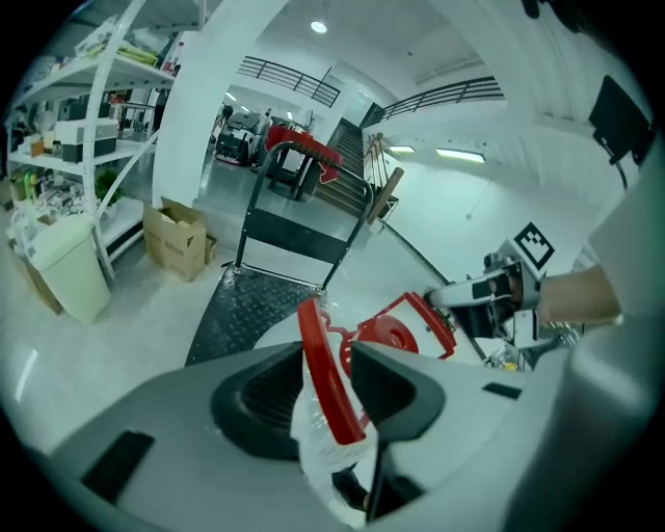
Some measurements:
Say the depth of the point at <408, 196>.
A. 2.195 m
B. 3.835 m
B. 3.835 m
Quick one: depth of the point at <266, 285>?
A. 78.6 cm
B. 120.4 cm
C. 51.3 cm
A. 78.6 cm
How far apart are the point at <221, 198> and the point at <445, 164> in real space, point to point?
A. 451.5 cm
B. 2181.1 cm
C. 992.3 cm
A. 451.5 cm
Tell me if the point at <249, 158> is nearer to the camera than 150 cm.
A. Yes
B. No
B. No
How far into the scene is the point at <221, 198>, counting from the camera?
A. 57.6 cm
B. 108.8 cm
B. 108.8 cm
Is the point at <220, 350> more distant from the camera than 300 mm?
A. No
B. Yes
B. Yes
